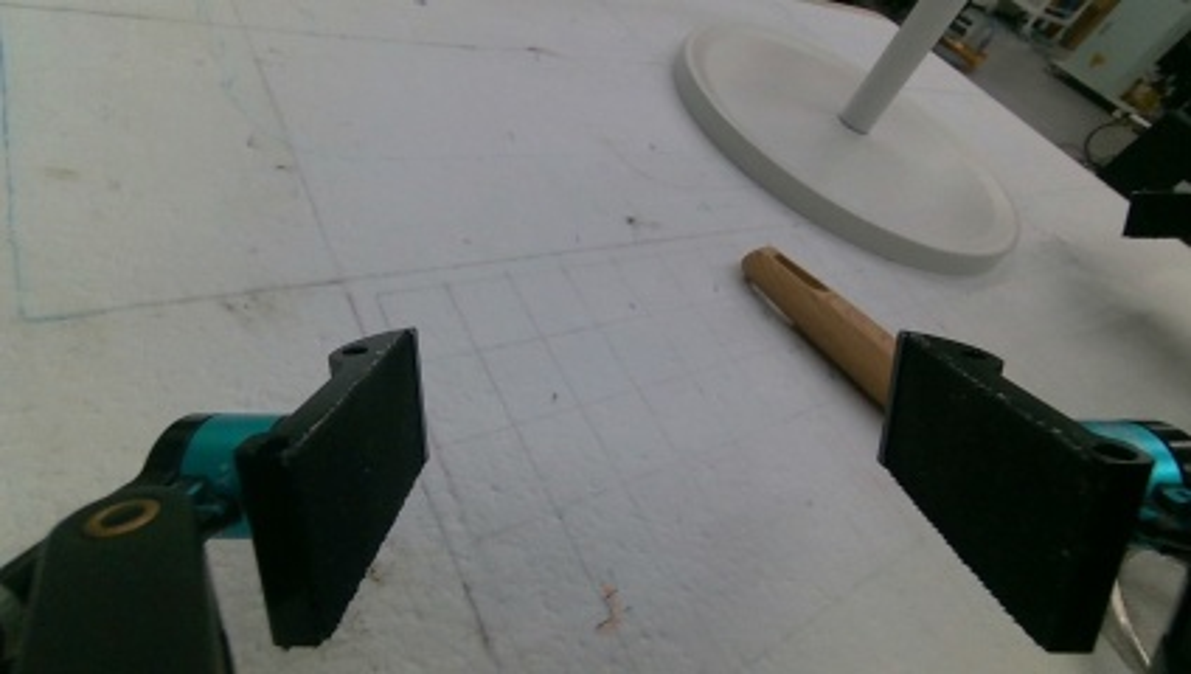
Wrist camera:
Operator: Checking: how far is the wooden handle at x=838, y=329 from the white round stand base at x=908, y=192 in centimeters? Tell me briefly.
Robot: 14.9 cm or so.
